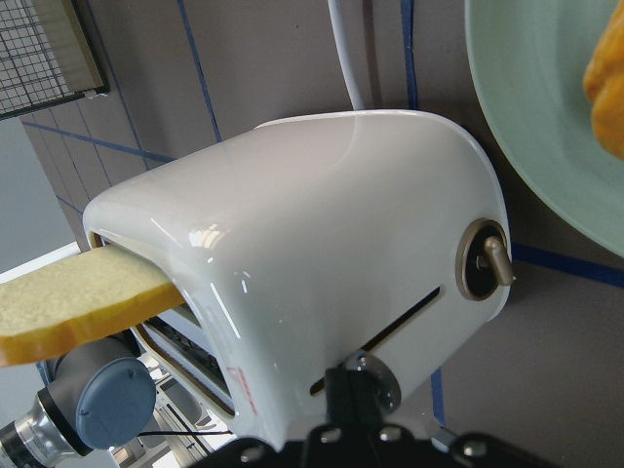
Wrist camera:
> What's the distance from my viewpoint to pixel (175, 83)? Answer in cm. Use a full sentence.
Pixel (175, 83) has a depth from the camera of 47.1 cm.
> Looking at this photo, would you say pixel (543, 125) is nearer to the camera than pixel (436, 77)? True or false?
True.
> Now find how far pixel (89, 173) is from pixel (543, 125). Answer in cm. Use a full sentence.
The direct distance between pixel (543, 125) and pixel (89, 173) works out to 95.5 cm.
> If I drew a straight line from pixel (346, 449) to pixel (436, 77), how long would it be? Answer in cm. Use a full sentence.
A straight line from pixel (346, 449) to pixel (436, 77) would be 19.6 cm long.
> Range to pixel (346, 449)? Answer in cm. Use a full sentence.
The camera depth at pixel (346, 449) is 10.7 cm.
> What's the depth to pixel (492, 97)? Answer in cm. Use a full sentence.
The camera is separated from pixel (492, 97) by 19.5 cm.
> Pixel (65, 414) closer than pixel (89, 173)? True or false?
True.
